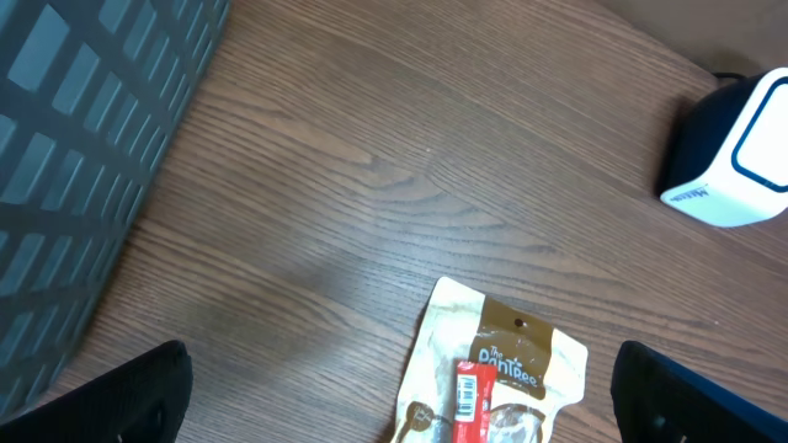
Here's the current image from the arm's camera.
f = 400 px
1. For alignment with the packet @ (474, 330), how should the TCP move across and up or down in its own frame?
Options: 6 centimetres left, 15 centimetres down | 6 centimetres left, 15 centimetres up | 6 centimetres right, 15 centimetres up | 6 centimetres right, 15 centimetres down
6 centimetres right, 15 centimetres down
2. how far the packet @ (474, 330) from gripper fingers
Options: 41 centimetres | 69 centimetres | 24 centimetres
24 centimetres
